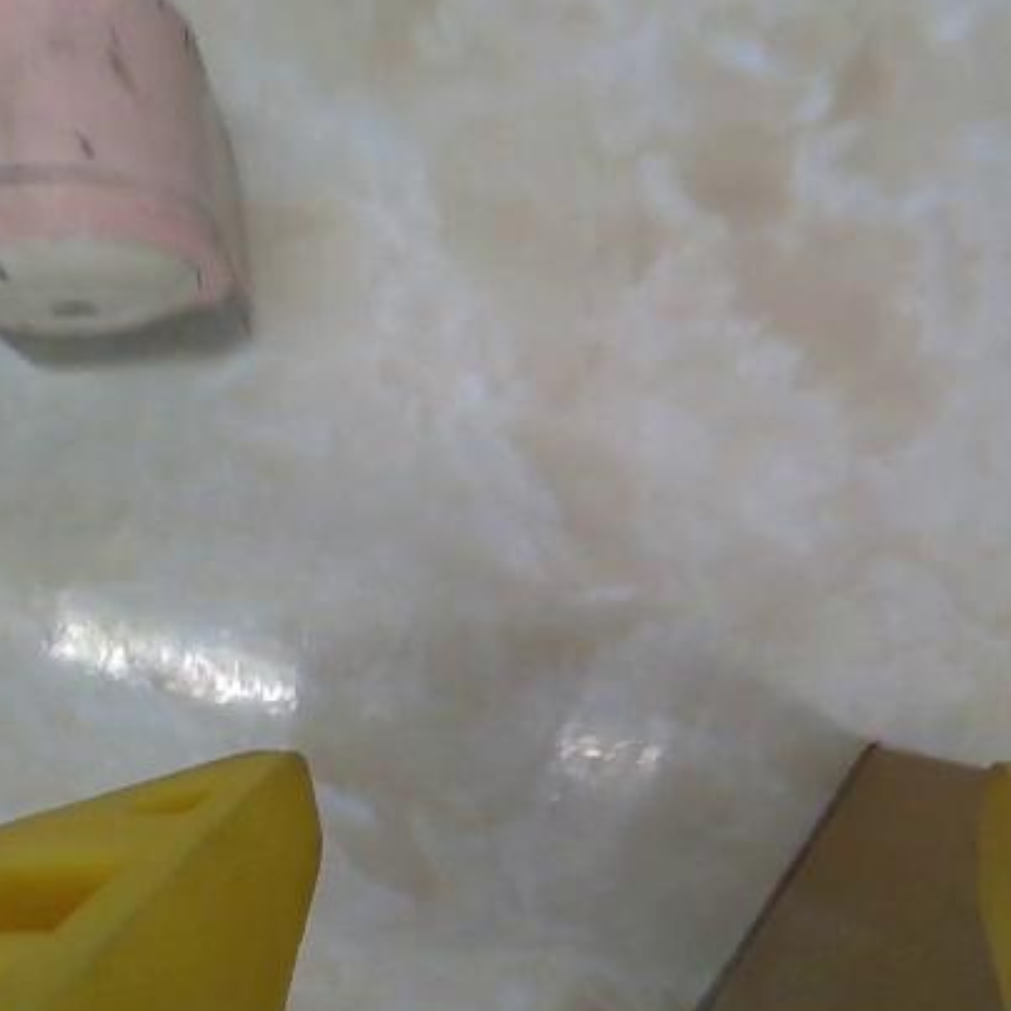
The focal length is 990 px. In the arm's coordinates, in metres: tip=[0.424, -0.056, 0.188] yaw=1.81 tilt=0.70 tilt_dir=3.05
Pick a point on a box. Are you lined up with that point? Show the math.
Box: pixel (864, 947)
Spot straight below the gripper: (467, 704)
Gap right in the picture ~ 0.080 m
Gap up in the picture ~ -0.047 m
Picture right, in the arm's axes = (cos(yaw), sin(yaw)) = (cos(1.81), sin(1.81)) = (-0.237, 0.972)
Picture up, in the arm's axes = (-sin(yaw), cos(yaw)) = (-0.972, -0.237)
Move = gap right * picture right + gap up * picture up = 0.080 * (-0.237, 0.972) + (-0.047) * (-0.972, -0.237) = (0.027, 0.089) m
Target = tip + move = (0.424, -0.056) + (0.027, 0.089) = (0.451, 0.033) m
Length of the move = sqrt(0.027**2 + 0.089**2) = 0.093 m
Lined up (within 0.02 m)? 0.093 >= 0.02, so no
